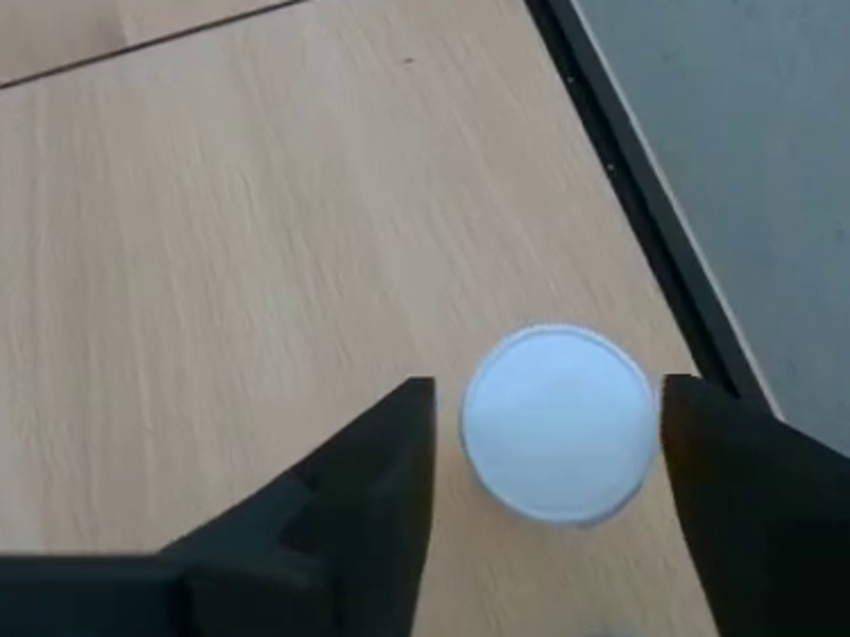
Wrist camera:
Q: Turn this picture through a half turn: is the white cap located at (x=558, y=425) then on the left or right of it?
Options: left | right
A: left
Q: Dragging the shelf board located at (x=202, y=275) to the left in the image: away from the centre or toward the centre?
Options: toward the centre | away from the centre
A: away from the centre
